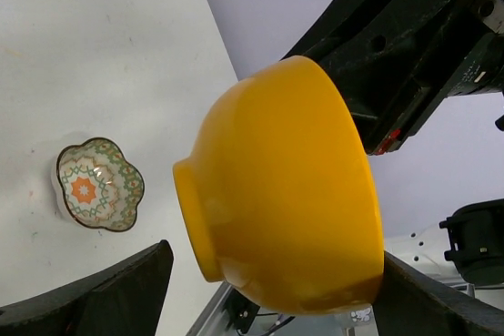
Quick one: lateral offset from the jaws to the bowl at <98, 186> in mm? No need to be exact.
left by 198 mm
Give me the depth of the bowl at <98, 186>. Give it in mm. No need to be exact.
387 mm
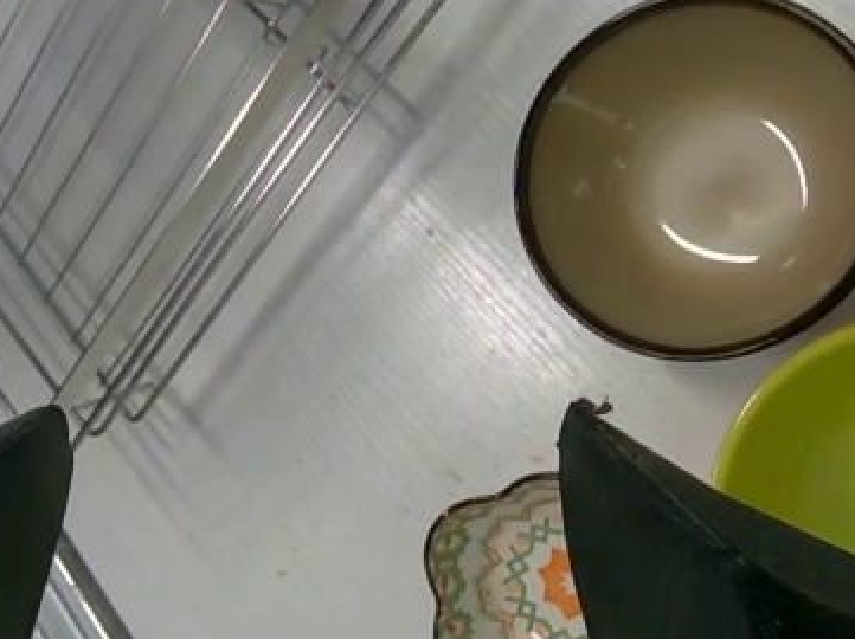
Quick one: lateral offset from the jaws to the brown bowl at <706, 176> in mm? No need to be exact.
right by 131 mm
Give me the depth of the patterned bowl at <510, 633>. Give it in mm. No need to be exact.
370 mm
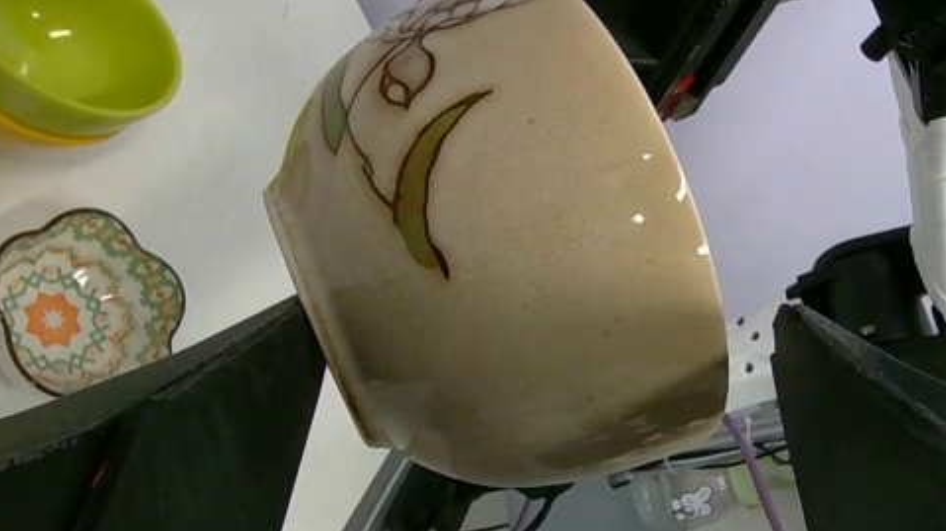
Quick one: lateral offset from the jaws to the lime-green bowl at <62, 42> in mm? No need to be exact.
left by 268 mm
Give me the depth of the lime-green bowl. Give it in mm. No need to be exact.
400 mm
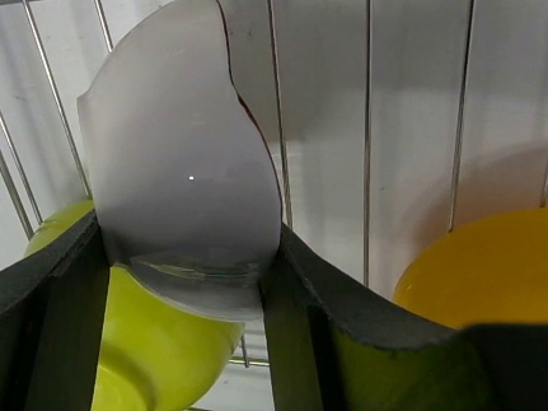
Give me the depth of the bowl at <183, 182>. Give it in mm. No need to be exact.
119 mm
